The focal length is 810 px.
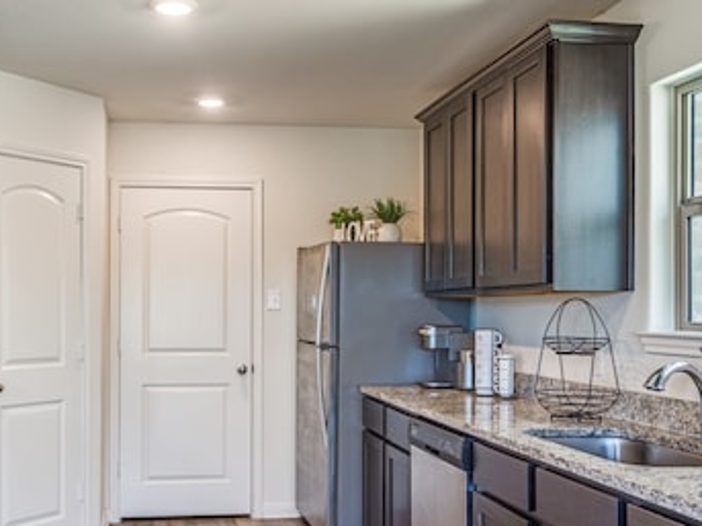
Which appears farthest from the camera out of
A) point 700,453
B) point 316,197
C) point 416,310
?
point 316,197

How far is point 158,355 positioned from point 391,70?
84.1 inches

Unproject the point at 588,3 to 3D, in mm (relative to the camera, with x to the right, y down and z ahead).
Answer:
(846, -938, 3129)

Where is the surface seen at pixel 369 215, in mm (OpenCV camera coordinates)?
(100, -281, 4963)

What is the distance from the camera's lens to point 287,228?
4923 mm

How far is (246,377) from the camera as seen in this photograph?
4.82 m

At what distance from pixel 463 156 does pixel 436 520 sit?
5.29ft

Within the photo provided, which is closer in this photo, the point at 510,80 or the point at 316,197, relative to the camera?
the point at 510,80

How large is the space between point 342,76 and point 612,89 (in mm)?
1353

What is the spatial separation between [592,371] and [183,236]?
257 centimetres

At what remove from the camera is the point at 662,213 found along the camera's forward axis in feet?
9.39

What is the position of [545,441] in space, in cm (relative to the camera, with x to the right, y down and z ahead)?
(57, 53, 248)

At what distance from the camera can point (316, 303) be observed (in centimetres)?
430

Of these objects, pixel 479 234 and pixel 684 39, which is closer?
pixel 684 39

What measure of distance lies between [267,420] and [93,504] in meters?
1.20

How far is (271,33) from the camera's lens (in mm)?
3291

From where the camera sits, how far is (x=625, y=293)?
3.01 metres

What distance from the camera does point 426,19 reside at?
320 cm

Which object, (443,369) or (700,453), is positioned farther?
(443,369)

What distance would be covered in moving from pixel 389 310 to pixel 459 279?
52 cm

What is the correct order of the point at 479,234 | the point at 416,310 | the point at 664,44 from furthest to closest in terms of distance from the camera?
the point at 416,310
the point at 479,234
the point at 664,44

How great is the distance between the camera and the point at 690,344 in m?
2.64

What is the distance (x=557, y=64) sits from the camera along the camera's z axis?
2.95m
